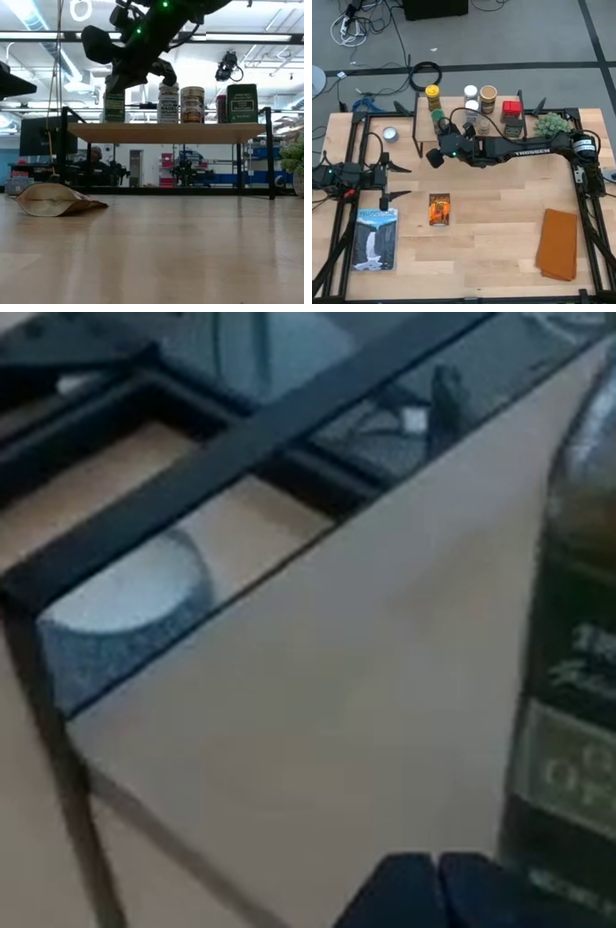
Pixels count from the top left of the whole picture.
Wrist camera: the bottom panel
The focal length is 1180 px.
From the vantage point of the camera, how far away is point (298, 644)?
21.1 centimetres

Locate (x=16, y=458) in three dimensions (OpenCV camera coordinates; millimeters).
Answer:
(-115, -63, 474)

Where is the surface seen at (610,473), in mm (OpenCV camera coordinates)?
(28, -14, 111)

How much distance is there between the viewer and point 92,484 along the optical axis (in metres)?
0.484

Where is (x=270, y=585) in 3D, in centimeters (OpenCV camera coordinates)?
(-0.7, -0.6, 22.2)

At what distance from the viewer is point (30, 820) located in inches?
14.44

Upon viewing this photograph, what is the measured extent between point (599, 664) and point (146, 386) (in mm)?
404

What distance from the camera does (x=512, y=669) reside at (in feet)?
0.672

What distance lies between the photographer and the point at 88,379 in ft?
1.651

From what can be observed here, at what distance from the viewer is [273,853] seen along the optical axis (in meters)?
0.181

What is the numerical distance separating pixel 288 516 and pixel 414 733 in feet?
0.922

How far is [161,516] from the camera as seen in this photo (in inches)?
7.39

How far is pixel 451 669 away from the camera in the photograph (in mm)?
205

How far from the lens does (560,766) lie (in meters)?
0.139

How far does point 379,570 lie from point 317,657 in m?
0.025
